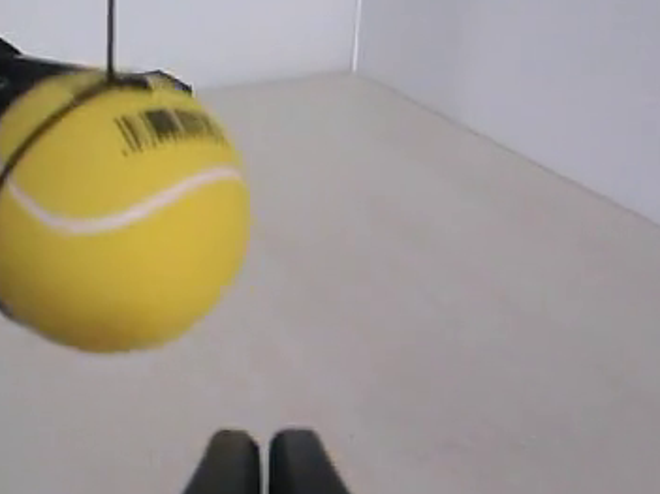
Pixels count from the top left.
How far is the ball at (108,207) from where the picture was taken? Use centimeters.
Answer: about 20.0 cm
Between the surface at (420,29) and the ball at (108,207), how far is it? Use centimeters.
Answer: about 89.1 cm
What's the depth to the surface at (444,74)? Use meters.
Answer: about 1.021 m
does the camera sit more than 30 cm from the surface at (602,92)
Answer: yes
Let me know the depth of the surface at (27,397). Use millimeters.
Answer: about 525 mm
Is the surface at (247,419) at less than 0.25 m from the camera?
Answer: no
